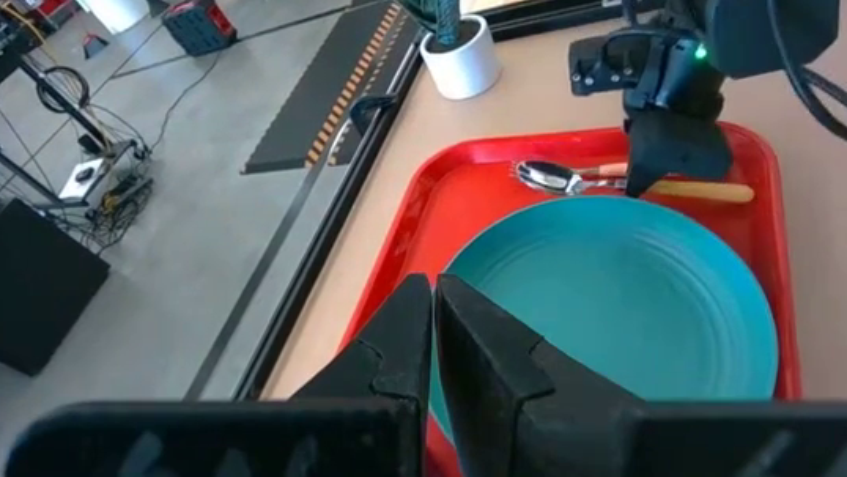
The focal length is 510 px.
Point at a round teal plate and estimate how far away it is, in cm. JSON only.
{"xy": [621, 279], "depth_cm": 42.1}
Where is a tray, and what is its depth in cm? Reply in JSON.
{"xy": [463, 192], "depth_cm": 59.5}
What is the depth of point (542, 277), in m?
0.46
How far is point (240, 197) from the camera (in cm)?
271.2
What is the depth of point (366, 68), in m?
2.95
